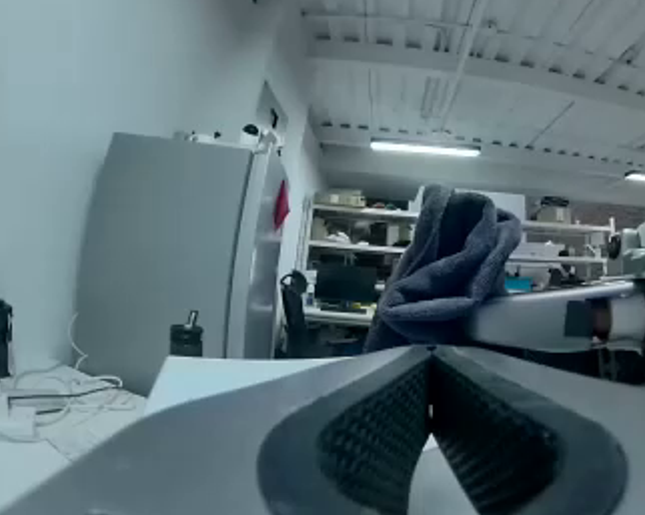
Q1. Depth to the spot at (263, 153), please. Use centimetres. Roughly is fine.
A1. Around 90 centimetres.

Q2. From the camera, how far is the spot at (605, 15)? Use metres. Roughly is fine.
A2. Looks like 0.95 metres.

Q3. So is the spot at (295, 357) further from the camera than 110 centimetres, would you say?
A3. yes

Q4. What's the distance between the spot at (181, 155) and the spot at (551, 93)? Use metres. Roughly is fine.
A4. Roughly 2.59 metres in a straight line.

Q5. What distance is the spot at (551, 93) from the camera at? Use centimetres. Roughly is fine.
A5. I'd estimate 173 centimetres.

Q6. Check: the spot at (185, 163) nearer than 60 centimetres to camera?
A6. no

